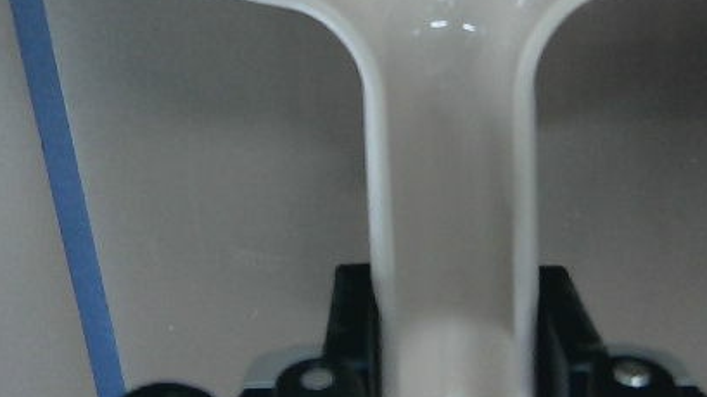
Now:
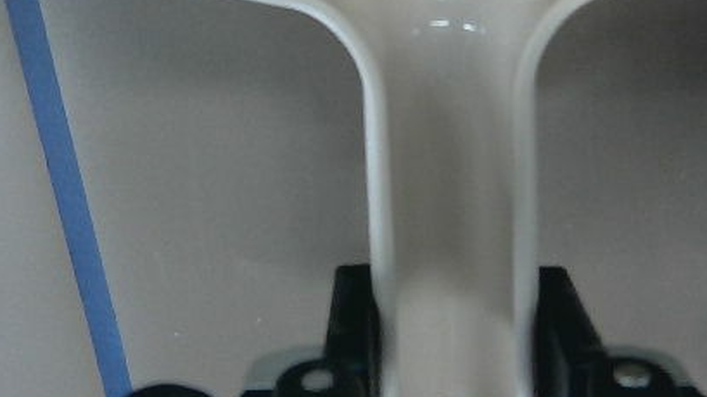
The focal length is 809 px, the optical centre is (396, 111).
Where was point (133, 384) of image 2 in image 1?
[129, 384]
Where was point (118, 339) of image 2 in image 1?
[113, 338]
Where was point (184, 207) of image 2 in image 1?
[181, 199]
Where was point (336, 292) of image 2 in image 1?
on the gripper
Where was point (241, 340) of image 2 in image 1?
[239, 339]
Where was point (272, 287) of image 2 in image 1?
[271, 282]
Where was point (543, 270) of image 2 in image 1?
on the gripper
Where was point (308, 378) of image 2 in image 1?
on the gripper
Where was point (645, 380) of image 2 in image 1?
on the gripper
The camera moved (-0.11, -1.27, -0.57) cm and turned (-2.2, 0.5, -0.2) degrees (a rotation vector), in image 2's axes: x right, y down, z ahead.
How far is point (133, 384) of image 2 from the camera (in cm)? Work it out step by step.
Match in image 1: (129, 384)
Lens distortion: small
Without the rotation = (129, 384) rotated by (2.2, -0.5, 0.2) degrees = (124, 350)
Parallax in y = 350 - 384 = -34 px
Pixels from centre = 350 - 111 = 239 px
Depth = (focal length * move down - pixels from centre * move ahead) / parallax = (809 * (-1.27) - 239 * (-0.57)) / (-34) = (-1027.43 - (-136.23)) / (-34) = -891.2 / (-34) = 26.2 cm
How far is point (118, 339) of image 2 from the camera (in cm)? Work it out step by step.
Match in image 1: (113, 338)
Lens distortion: small
Without the rotation = (113, 338) rotated by (2.2, -0.5, 0.2) degrees = (107, 304)
Parallax in y = 304 - 339 = -35 px
Pixels from centre = 304 - 111 = 193 px
Depth = (focal length * move down - pixels from centre * move ahead) / parallax = (809 * (-1.27) - 193 * (-0.57)) / (-35) = (-1027.43 - (-110.01)) / (-35) = -917.42 / (-35) = 26.2 cm
